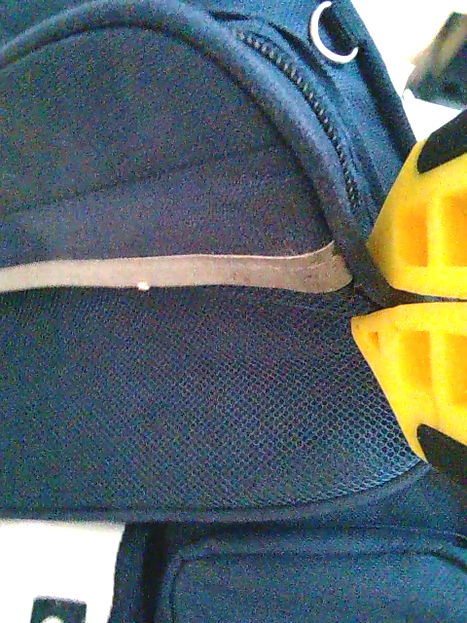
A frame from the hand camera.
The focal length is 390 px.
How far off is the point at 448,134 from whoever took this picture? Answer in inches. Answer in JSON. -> {"estimate_in": 2.2}
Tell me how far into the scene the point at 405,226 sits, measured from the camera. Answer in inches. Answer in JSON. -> {"estimate_in": 2.8}
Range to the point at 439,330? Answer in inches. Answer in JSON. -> {"estimate_in": 2.3}
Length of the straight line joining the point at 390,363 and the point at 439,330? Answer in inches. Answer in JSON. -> {"estimate_in": 0.6}
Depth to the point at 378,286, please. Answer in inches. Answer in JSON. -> {"estimate_in": 3.0}
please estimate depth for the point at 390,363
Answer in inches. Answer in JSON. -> {"estimate_in": 2.9}
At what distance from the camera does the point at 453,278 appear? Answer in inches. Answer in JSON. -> {"estimate_in": 2.2}
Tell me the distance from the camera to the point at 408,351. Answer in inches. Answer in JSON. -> {"estimate_in": 2.8}
